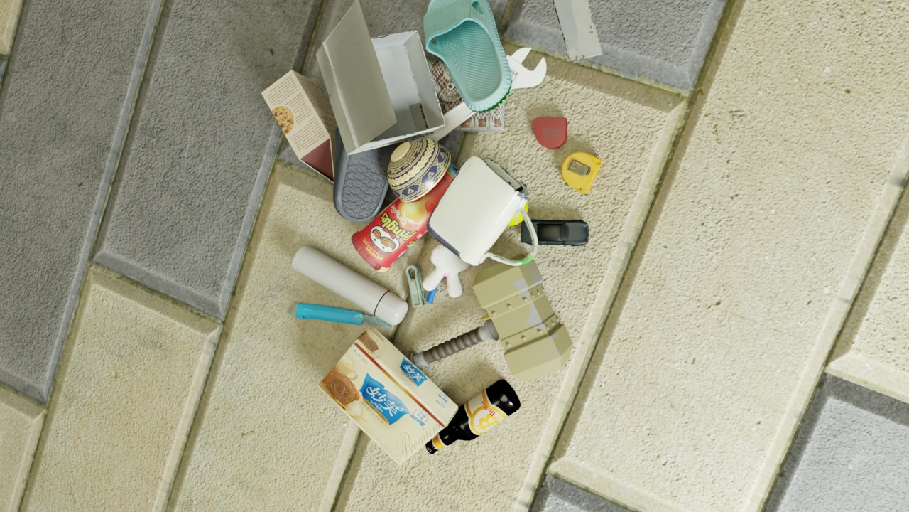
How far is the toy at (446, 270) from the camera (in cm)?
112.1
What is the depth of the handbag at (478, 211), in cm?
102.5
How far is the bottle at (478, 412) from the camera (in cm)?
112.0
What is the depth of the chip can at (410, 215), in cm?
112.0
